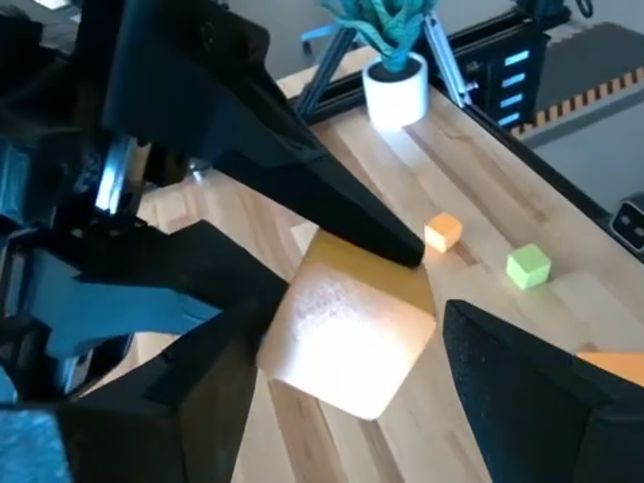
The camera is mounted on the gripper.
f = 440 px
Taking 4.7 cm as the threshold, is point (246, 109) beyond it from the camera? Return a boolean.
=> true
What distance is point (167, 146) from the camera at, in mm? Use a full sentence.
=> Point (167, 146) has a depth from the camera of 96 mm.
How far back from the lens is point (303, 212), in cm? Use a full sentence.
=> The distance between the lens and point (303, 212) is 10.1 cm.
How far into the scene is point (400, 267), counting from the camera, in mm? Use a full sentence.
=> From where the picture was taken, point (400, 267) is about 101 mm away.
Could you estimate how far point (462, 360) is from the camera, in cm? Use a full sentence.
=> The distance between the lens and point (462, 360) is 9.7 cm.
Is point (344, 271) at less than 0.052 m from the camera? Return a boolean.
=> false
